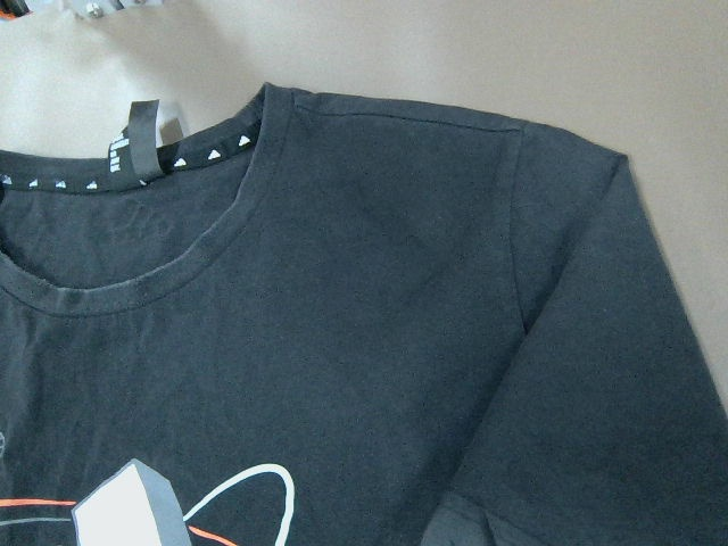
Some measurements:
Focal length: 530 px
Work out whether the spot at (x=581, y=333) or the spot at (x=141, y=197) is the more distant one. spot at (x=141, y=197)
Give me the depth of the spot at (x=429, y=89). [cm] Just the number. 29.1
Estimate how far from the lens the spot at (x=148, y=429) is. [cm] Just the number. 25.4
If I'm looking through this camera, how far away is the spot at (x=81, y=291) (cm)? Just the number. 28.2
